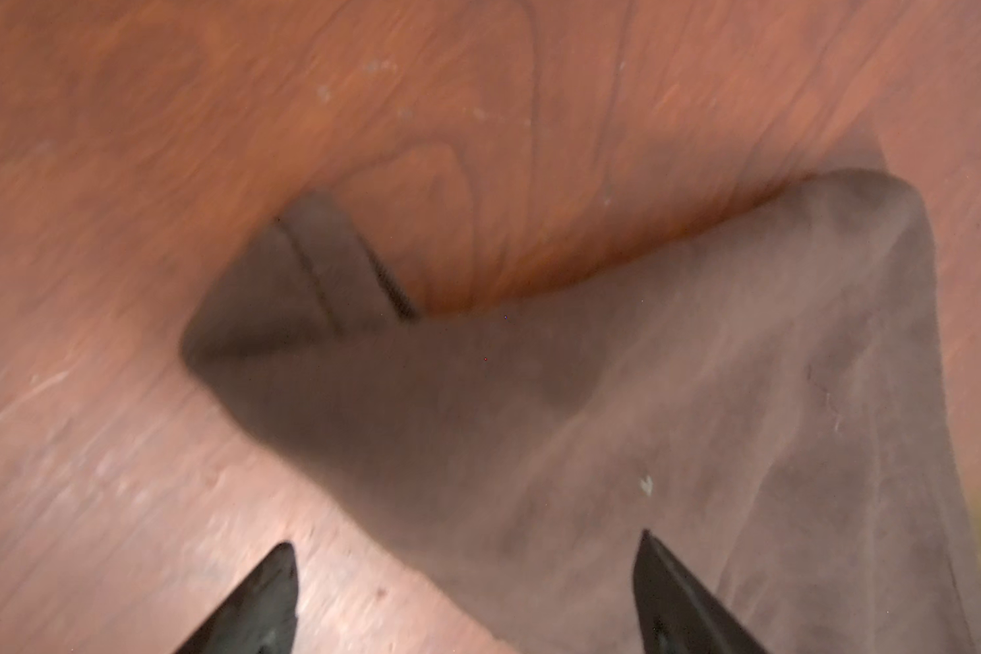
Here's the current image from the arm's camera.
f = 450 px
Straight-line range from the fingertips to the cloth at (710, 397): 11.6 cm.
